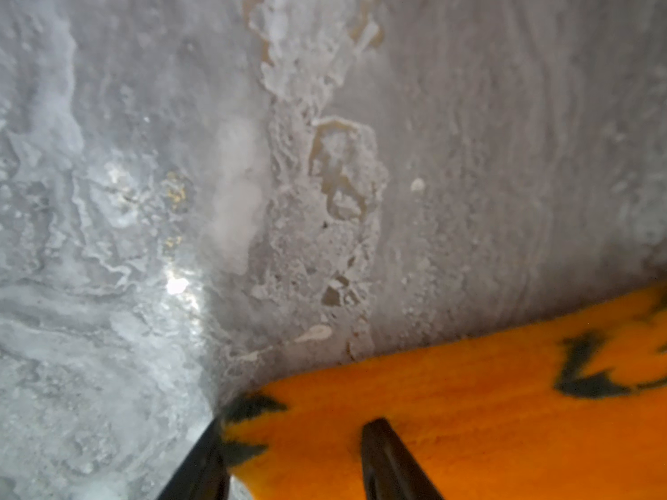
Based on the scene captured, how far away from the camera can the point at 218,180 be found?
6.7 cm

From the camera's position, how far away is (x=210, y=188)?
0.220 feet

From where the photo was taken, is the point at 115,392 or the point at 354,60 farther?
the point at 115,392

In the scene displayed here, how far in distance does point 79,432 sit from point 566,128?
0.155 metres

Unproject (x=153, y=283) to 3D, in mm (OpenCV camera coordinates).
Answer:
(-47, 8, 73)

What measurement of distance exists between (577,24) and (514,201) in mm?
34

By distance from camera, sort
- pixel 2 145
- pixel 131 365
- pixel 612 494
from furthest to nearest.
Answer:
1. pixel 612 494
2. pixel 131 365
3. pixel 2 145

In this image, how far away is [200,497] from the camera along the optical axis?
6.2 cm

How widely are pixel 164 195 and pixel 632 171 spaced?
4.38 inches

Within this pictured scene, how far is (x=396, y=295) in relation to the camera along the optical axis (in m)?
0.084

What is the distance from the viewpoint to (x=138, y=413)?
0.284 ft

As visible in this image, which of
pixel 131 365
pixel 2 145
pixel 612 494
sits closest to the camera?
pixel 2 145

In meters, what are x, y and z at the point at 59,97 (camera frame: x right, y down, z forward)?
(-0.057, -0.030, 0.056)

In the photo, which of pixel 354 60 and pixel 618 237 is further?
pixel 618 237

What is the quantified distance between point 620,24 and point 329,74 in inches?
2.35

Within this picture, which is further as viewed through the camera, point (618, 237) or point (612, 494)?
point (612, 494)

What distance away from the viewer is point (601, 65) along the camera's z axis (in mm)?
70

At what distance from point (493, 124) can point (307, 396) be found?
78 mm

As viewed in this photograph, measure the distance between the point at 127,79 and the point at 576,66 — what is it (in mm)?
94

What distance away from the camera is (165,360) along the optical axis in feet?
0.266

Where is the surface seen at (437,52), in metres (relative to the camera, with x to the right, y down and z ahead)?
(0.021, -0.038, 0.065)

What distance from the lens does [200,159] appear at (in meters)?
0.065

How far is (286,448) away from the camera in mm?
83
